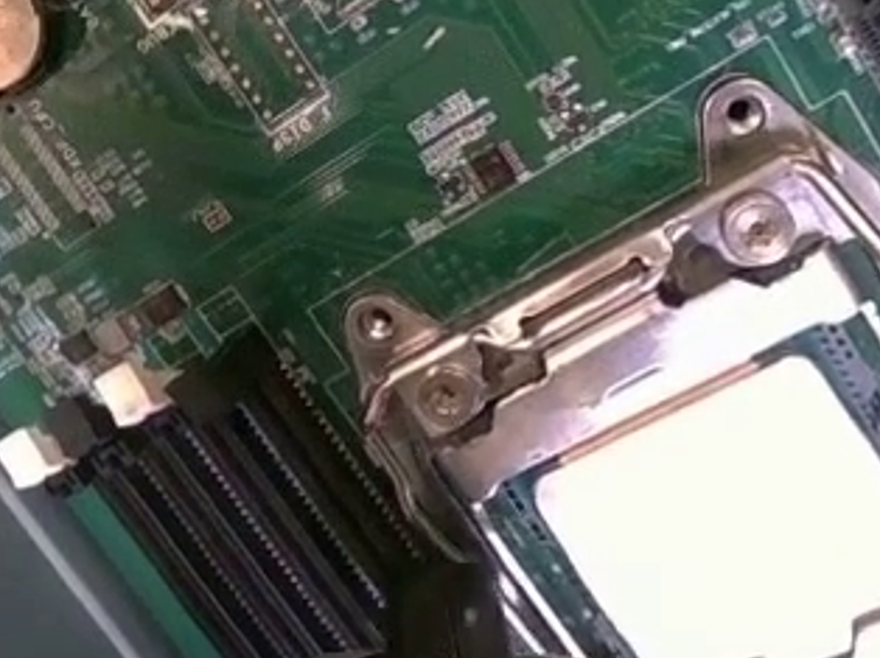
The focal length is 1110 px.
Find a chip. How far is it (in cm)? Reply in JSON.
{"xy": [738, 508], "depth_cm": 14.5}
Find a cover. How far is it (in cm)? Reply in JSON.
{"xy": [629, 303], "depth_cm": 14.1}
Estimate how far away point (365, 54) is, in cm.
14.5
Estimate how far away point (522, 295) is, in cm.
14.7
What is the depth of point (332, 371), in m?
0.161
